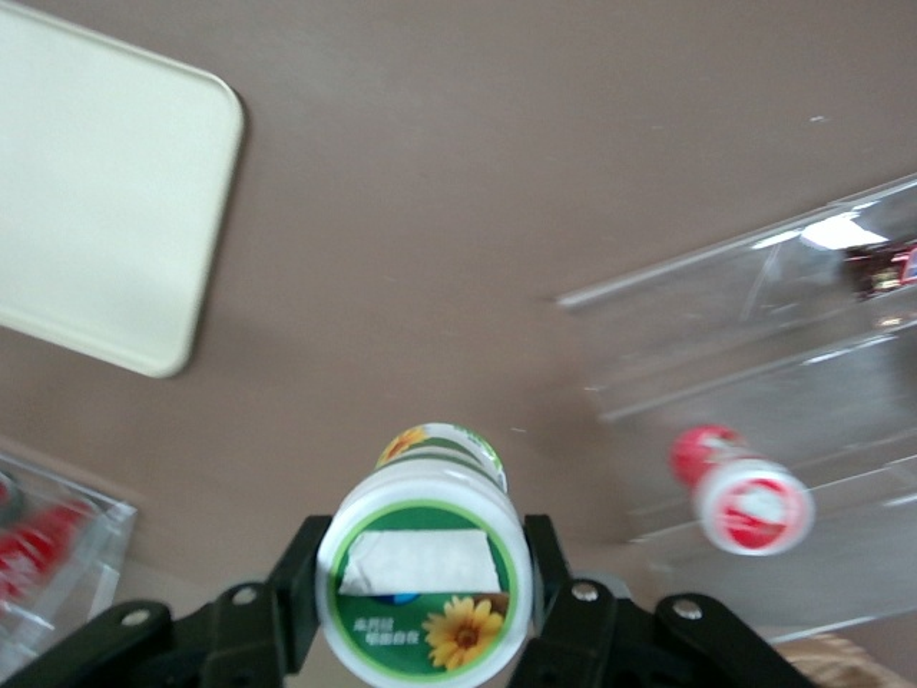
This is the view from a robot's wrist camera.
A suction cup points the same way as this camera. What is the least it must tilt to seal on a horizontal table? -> approx. 11°
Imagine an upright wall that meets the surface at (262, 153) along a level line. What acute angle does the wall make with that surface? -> approx. 90°
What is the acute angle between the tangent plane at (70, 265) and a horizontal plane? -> approx. 0°
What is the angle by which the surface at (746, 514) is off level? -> approx. 3°
